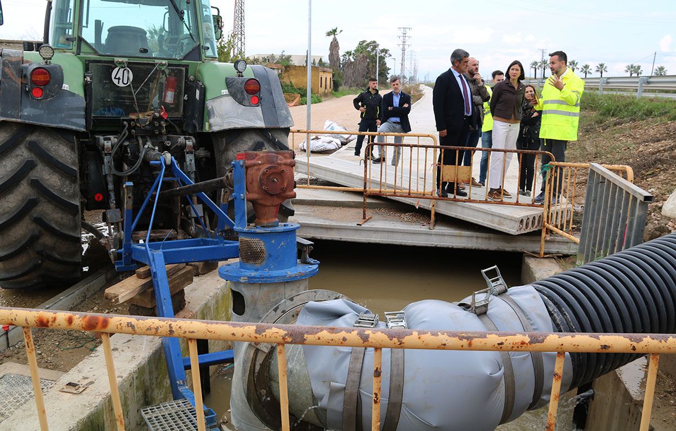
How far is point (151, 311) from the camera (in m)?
4.012
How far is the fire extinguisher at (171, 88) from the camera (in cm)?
479.7
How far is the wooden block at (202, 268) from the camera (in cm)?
493.8
